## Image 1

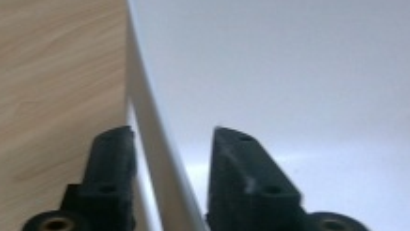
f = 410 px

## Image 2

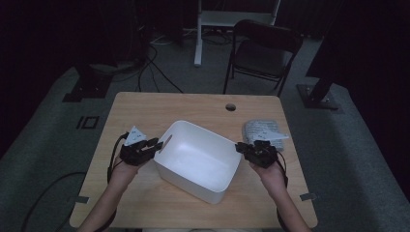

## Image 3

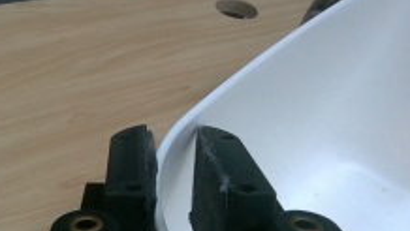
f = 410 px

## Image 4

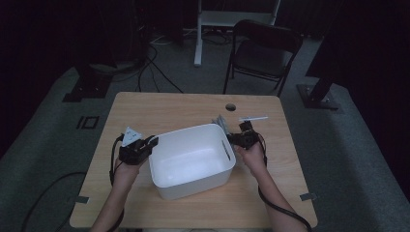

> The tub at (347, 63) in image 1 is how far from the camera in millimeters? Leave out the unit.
269
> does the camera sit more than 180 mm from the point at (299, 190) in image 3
Yes.
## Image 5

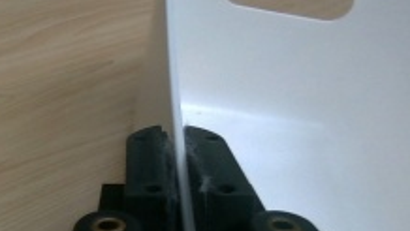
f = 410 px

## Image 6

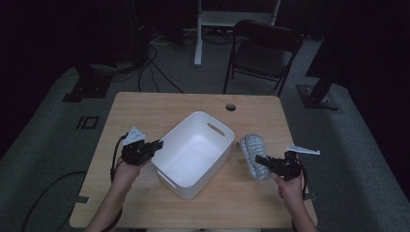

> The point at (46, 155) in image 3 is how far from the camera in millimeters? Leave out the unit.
269
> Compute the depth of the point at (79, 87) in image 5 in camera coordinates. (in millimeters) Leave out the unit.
311
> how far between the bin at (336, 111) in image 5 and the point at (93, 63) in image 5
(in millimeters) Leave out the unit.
193
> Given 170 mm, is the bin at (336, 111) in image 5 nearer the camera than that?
No.
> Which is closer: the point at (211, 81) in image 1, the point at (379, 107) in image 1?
point at (211, 81) in image 1
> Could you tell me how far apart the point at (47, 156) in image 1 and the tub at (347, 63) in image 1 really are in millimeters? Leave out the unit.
201
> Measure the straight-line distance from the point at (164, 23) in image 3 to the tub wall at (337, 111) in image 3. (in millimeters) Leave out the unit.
231
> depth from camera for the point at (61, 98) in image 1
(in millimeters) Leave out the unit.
309
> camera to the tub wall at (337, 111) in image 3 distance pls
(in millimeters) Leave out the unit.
271
